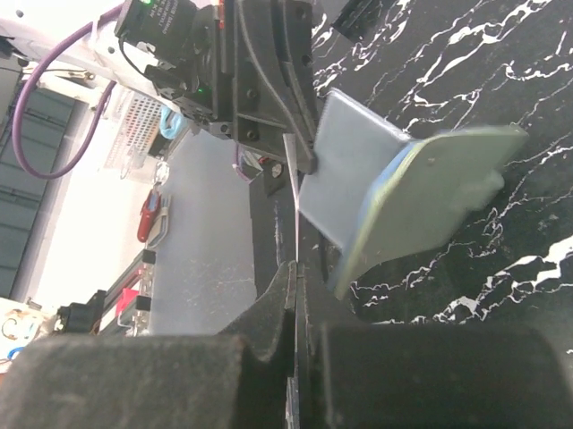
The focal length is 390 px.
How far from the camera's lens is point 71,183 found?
7.126ft

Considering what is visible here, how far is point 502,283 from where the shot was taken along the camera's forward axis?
0.825ft

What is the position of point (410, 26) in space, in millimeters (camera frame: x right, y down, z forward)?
(131, -199, 405)

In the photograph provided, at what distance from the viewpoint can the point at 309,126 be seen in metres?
0.252

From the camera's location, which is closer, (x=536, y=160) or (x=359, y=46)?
(x=536, y=160)

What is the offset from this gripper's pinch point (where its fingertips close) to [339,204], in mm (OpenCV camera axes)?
(34, -25, 87)

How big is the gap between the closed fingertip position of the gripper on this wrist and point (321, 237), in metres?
0.281

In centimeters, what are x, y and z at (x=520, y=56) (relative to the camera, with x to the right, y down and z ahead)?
(18.0, -12.1, 28.9)

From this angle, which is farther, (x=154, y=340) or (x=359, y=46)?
(x=359, y=46)

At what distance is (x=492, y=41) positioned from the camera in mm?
314

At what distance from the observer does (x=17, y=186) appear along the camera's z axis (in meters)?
2.217

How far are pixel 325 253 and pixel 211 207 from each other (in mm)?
331

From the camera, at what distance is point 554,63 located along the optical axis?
10.48 inches

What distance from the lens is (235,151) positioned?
661 millimetres

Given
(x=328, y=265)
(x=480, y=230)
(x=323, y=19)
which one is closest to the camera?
(x=480, y=230)

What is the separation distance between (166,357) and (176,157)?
38.53 inches

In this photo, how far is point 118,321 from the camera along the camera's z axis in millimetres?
868

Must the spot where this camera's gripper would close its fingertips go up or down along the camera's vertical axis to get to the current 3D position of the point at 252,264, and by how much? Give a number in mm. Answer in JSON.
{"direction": "down", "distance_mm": 47}

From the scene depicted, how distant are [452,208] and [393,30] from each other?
0.263 metres

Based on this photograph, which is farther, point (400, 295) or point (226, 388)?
point (400, 295)

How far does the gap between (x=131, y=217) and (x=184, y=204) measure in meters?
0.411

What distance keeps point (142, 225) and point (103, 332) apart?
28.2 cm

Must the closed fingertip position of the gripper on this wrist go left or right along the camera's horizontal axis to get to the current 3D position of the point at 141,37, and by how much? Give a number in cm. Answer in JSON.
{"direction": "left", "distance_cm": 11.2}

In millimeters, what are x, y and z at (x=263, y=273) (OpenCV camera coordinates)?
(-28, 74, 490)

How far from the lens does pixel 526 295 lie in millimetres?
237

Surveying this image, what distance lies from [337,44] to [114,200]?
1191mm

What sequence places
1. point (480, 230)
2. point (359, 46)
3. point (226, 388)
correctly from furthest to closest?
point (359, 46)
point (480, 230)
point (226, 388)
